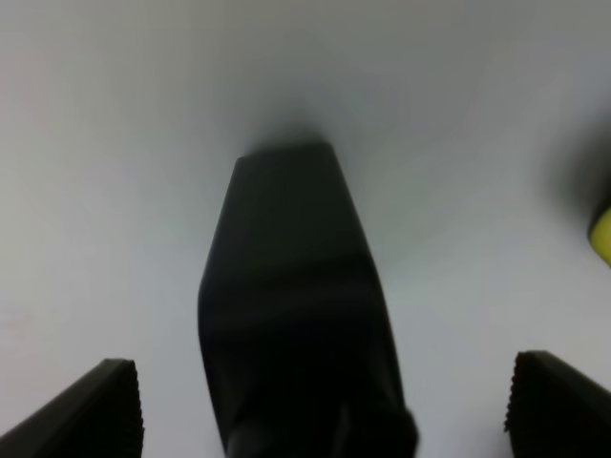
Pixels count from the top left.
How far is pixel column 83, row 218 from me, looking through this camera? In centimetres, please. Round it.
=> 21 cm.
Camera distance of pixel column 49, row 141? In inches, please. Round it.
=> 8 in.
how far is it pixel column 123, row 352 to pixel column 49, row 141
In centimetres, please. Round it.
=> 9 cm.
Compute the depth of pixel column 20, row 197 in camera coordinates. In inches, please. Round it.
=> 8 in.
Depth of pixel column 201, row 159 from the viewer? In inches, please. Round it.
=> 8 in.
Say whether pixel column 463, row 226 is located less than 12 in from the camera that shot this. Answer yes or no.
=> Yes.
